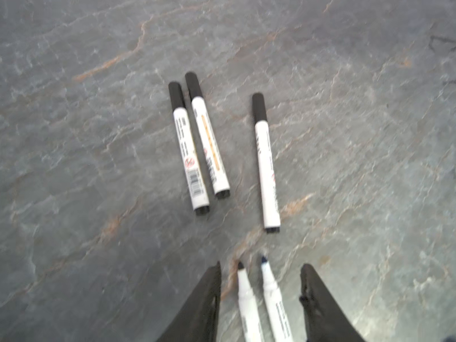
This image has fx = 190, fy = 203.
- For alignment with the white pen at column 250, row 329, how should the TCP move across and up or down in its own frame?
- Left 4 millimeters; down 81 millimeters.
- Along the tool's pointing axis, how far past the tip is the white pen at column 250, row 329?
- About 18 millimeters.
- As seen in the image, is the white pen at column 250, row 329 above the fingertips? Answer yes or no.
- No.
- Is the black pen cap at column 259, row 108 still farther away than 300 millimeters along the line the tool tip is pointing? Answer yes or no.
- No.
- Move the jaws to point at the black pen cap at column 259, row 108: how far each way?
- Right 6 millimeters; up 49 millimeters.
